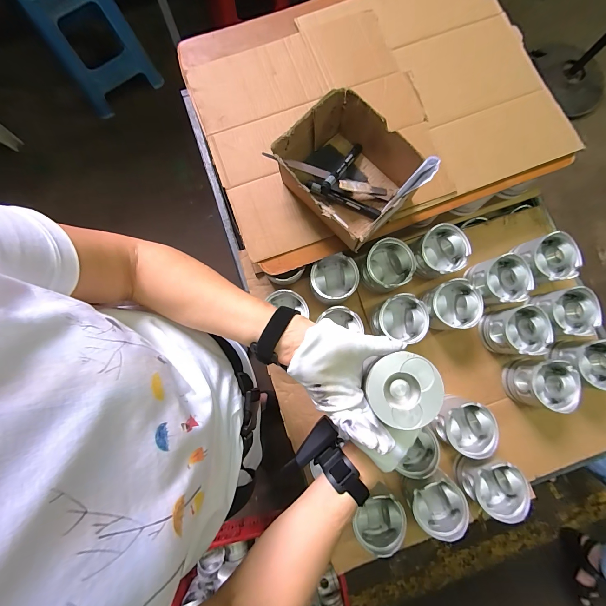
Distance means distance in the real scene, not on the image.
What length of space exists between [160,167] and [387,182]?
1.26m

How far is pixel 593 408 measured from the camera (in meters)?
0.62

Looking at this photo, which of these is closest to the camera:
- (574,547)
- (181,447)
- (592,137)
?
(181,447)

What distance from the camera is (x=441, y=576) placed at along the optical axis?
1.16 meters

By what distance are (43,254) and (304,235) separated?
0.39m

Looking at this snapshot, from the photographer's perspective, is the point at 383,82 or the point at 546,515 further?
the point at 546,515

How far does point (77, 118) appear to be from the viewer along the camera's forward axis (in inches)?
56.75

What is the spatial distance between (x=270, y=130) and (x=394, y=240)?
1.068 feet

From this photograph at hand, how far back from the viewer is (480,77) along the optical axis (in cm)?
60.5

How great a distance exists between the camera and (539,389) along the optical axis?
0.55 meters

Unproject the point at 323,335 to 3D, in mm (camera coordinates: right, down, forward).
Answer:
(22, 36, 325)

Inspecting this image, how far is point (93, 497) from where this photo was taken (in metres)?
0.17

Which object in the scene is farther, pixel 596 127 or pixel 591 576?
pixel 596 127

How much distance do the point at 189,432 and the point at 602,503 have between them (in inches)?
72.05

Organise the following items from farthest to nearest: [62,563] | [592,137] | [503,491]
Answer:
[592,137] > [503,491] > [62,563]

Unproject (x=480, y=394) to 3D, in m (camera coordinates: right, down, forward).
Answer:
(0.355, 0.183, 0.592)

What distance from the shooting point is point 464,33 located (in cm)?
62.0

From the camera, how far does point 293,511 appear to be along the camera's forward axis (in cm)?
35.9

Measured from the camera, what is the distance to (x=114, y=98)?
132.2 centimetres

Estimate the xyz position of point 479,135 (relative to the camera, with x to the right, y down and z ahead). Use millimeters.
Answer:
(346, -328, 580)

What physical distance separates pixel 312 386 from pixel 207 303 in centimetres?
14.9

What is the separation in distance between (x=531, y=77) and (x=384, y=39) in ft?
1.01

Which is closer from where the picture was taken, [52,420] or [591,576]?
[52,420]
